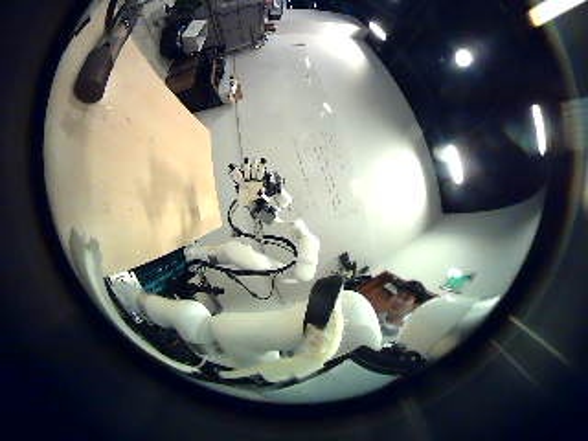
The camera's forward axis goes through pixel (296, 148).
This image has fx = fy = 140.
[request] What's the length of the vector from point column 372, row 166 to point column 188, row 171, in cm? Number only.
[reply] 181.4
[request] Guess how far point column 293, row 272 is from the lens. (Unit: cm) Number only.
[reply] 41.0
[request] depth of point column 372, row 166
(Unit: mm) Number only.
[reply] 1593
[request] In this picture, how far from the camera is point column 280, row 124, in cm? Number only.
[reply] 165.4
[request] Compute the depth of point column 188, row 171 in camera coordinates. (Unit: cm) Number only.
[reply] 64.1
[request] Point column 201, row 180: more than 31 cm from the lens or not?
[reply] Yep.
